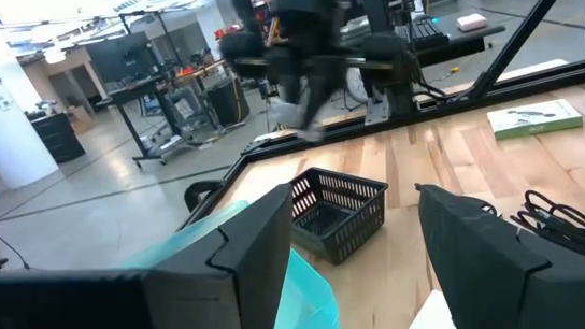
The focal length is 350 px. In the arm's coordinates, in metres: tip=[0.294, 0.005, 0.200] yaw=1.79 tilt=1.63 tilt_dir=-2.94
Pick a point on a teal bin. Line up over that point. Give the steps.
Teal bin: pixel (295, 312)
Where the gripper would land: below the image
Offset right in the image ≈ -0.119 m
Offset up in the image ≈ 0.242 m
Image right, in the arm's axes = (cos(yaw), sin(yaw)) = (cos(1.79), sin(1.79)) = (-0.217, 0.976)
Image up, in the arm's axes = (-sin(yaw), cos(yaw)) = (-0.976, -0.217)
Move = offset right · image right + offset up · image up = -0.119 · (-0.217, 0.976) + 0.242 · (-0.976, -0.217) = (-0.210, -0.169) m
Goal = tip + move = (0.294, 0.005) + (-0.210, -0.169) = (0.084, -0.164) m
Distance to move = √((-0.210)² + (-0.169)²) = 0.270 m
Lined up before the move (within 0.02 m)? 0.270 ≥ 0.02, so no
